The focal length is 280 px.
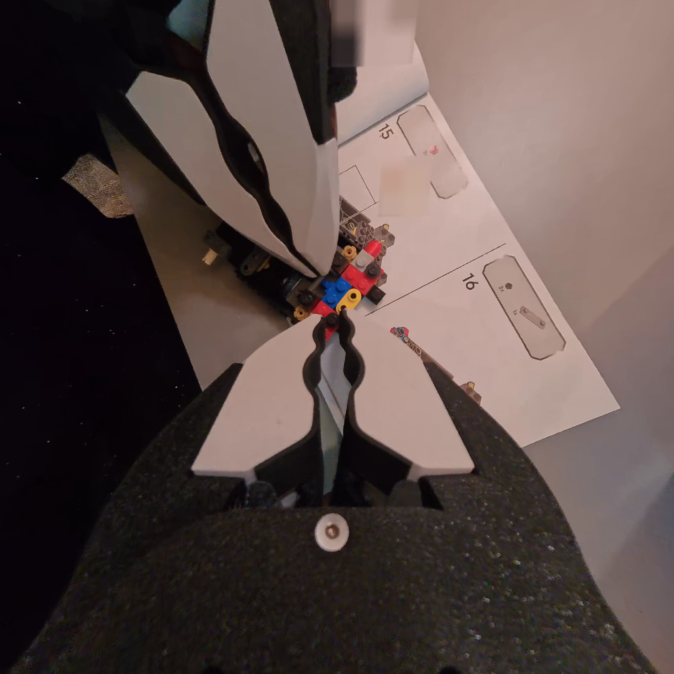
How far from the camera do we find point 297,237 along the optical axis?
0.12 metres

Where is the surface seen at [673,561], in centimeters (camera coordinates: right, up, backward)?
(15.5, -10.3, -13.0)

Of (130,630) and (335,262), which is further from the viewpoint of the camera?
(335,262)

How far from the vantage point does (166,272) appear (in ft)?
0.59

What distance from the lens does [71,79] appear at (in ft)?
0.64

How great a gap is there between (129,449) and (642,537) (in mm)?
286

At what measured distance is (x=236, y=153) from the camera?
0.358ft

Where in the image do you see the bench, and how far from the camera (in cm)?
(189,233), 17.8 cm

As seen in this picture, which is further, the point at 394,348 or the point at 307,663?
the point at 394,348

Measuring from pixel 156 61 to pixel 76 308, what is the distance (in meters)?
0.16

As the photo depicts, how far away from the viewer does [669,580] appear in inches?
5.13

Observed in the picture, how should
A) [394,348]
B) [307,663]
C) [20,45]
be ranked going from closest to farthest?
[307,663] → [394,348] → [20,45]

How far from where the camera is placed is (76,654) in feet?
0.12

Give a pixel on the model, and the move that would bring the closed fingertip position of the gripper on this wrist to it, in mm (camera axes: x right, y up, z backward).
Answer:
[343,288], offset (4, 15, -2)

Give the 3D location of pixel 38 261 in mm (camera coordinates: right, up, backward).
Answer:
(-190, 48, -181)

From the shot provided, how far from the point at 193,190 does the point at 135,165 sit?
11.3cm

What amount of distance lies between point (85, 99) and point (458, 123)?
26.5 centimetres

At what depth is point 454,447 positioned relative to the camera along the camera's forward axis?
0.223 feet

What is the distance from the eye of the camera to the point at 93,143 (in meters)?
0.22

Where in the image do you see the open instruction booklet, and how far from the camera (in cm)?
(456, 277), 15.1 cm
